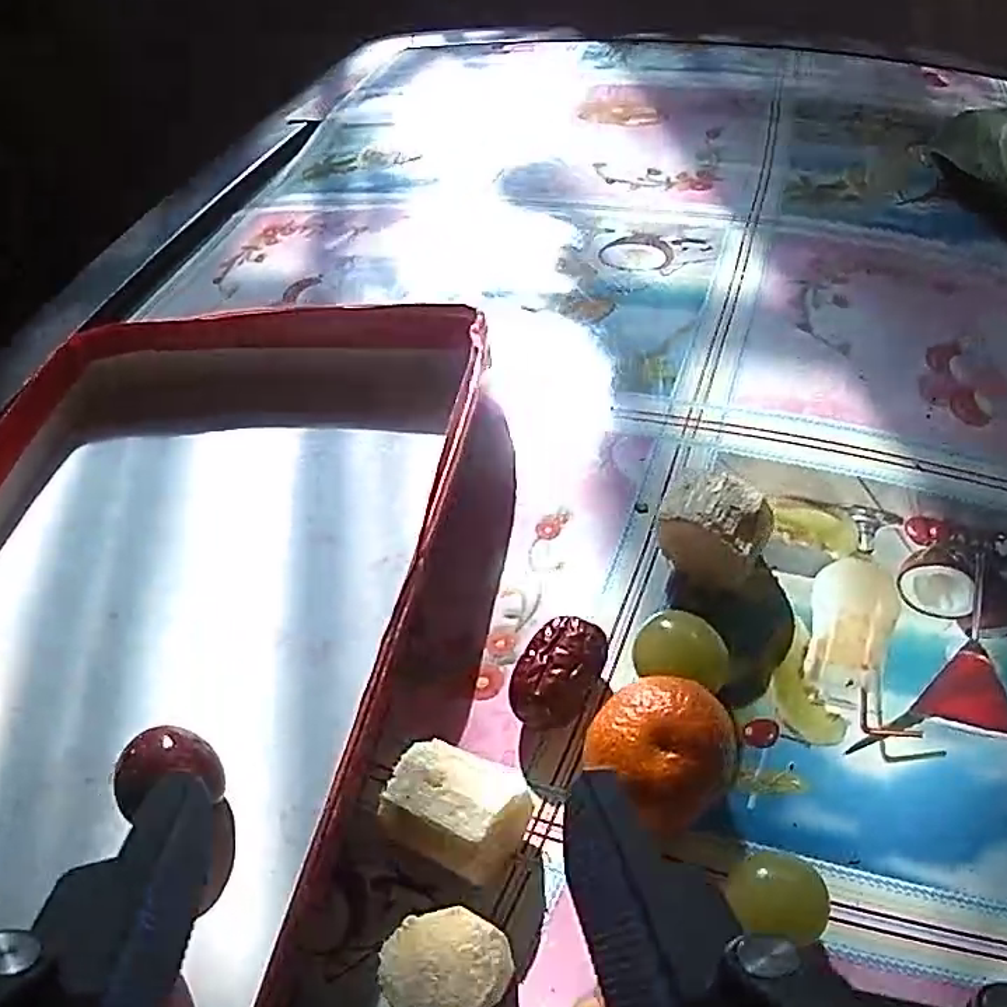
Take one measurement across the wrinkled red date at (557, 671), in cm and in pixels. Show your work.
True size ≈ 3.0 cm
Opposite edges: (531, 724), (583, 619)
Size in the image = √((583 - 531)² + (724 - 619)²) = 117 px
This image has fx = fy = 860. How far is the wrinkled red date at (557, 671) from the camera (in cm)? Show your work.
Depth = focal length × true size / size in the image = 860 × 3.0 / 117 = 22.1 cm
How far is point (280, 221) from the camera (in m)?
0.457
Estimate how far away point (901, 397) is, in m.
0.260
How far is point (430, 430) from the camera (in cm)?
30.5
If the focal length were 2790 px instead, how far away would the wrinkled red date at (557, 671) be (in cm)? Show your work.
Depth = focal length × true size / size in the image = 2790 × 3.0 / 117 = 71.5 cm
